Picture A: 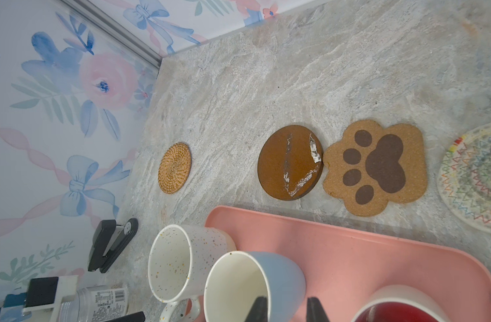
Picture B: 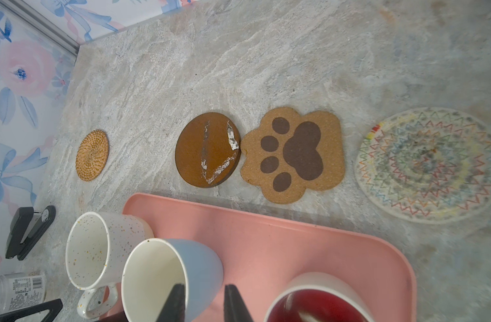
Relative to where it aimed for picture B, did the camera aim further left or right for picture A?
Left.
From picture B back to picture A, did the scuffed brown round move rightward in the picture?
Yes.
